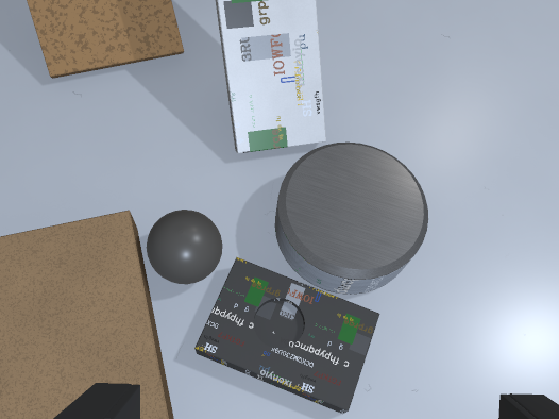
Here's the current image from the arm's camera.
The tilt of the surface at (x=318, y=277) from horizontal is 90°.
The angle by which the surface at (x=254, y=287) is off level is 0°.
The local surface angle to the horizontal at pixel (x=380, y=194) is 0°.
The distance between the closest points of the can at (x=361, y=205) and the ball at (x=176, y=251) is 3.2 centimeters.
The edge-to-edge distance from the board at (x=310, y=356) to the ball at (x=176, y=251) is 0.7 centimeters.
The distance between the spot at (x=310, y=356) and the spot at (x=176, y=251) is 8.8 centimeters.
